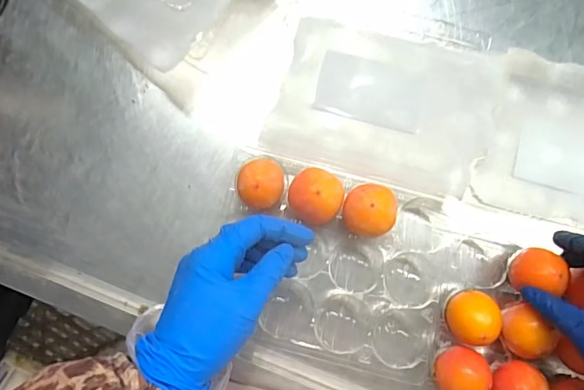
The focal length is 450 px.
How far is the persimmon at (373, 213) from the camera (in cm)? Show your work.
Edges: (341, 210), (397, 209)
Physical span ≈ 4.5 cm
Apparent span = √((397 − 341)² + (210 − 209)²) = 56 px
Depth = focal length × physical span ÷ apparent span = 450 × 4.5 ÷ 56 = 36.2 cm
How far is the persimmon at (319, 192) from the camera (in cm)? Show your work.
Edges: (315, 167), (315, 225)
Physical span ≈ 4.6 cm
Apparent span = 225 − 167 = 58 px
Depth = focal length × physical span ÷ apparent span = 450 × 4.6 ÷ 58 = 35.7 cm
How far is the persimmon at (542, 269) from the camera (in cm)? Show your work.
Edges: (507, 272), (570, 272)
Physical span ≈ 4.9 cm
Apparent span = 570 − 507 = 63 px
Depth = focal length × physical span ÷ apparent span = 450 × 4.9 ÷ 63 = 35.0 cm
